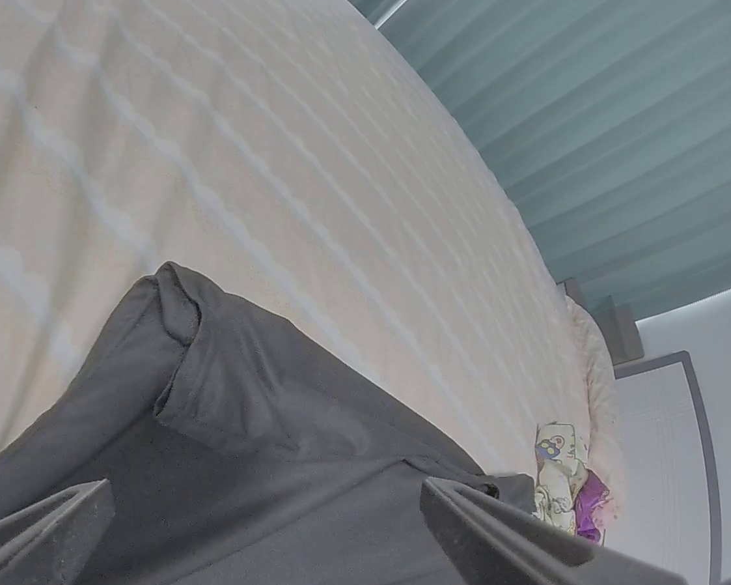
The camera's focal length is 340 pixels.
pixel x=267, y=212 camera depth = 27.9cm.
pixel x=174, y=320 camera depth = 17.4cm.
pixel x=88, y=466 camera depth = 11.2cm.
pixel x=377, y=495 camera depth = 25.8cm.
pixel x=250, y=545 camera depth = 16.4cm.
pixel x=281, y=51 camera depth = 42.6cm.
